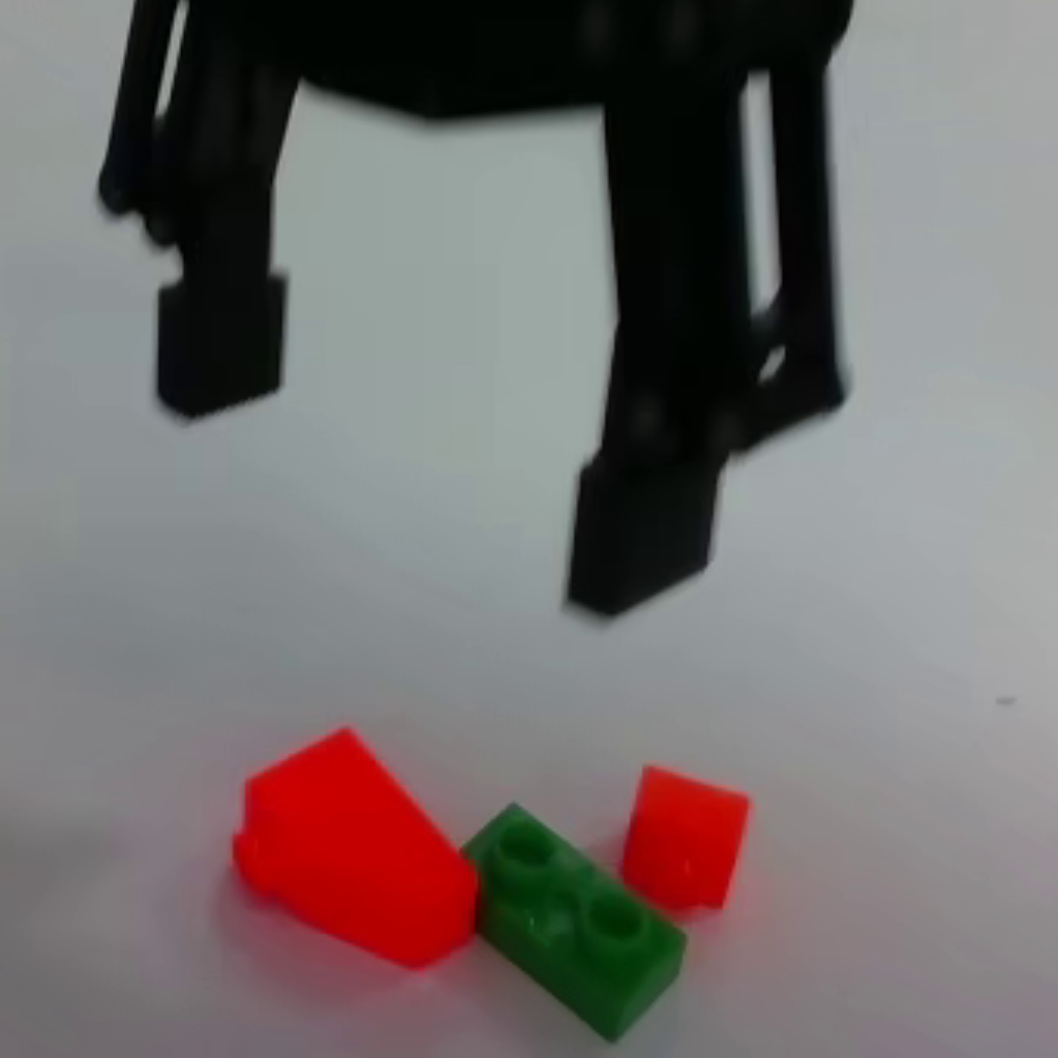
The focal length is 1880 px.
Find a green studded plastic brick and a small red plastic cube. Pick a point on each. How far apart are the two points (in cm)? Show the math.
Green studded plastic brick: pixel (581, 916), depth ≈ 26.2 cm
Small red plastic cube: pixel (687, 836), depth ≈ 27.3 cm
Gap in the image plane ≈ 1.9 cm
Depth gap = 27.3 − 26.2 = 1.1 cm
Distance = √(gap in the image plane² + depth gap²) = √(1.9² + 1.1²) = 2.2 cm
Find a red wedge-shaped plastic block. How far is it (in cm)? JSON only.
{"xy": [355, 848], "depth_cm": 26.7}
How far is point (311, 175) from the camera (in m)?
0.427
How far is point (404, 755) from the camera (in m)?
0.299
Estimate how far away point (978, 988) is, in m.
0.269
